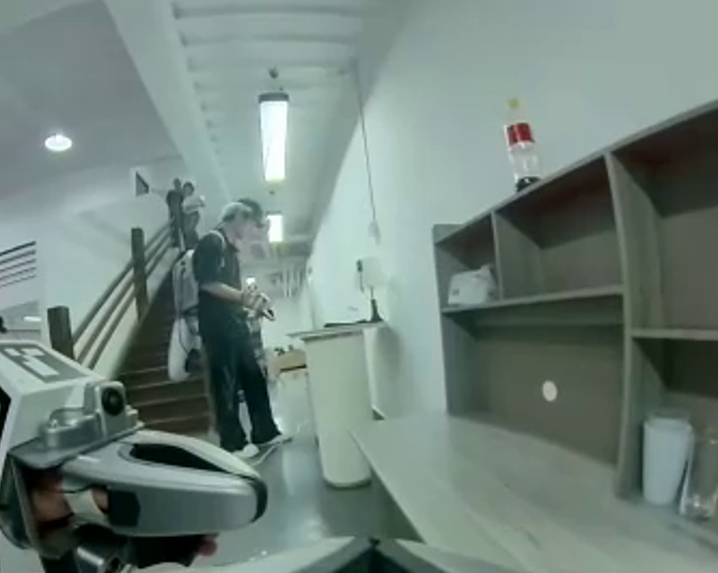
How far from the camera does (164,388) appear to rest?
2853 millimetres

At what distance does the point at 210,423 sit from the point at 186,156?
2.347 meters

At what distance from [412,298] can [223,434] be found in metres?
1.549

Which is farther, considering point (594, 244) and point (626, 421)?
point (594, 244)

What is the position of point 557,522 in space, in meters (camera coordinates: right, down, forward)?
(0.294, 0.328, 0.338)

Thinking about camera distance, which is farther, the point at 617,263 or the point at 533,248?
the point at 533,248

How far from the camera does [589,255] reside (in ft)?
1.951

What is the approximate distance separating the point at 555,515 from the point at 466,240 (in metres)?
0.760

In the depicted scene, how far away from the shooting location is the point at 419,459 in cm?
63.9

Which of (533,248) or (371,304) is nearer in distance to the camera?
(533,248)

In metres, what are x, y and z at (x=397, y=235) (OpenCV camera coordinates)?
(0.198, -0.265, 1.714)

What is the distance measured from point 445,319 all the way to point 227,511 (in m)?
0.923

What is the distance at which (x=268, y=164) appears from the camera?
2917 mm

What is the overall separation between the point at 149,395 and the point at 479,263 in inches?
127.21

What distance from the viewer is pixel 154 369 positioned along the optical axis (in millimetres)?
3118

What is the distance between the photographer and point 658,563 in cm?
20.1

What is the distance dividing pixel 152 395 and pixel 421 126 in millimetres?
3189

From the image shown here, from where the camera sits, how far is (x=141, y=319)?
13.023 feet

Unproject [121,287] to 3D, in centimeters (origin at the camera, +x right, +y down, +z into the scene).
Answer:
(-303.0, -13.2, 377.6)

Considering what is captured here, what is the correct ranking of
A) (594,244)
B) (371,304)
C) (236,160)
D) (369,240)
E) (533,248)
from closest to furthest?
(594,244), (533,248), (371,304), (369,240), (236,160)

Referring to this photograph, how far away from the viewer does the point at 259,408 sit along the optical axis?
81.82 inches

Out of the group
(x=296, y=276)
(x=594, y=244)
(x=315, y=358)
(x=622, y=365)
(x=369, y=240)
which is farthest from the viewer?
(x=296, y=276)

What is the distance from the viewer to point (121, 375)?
9.967 feet
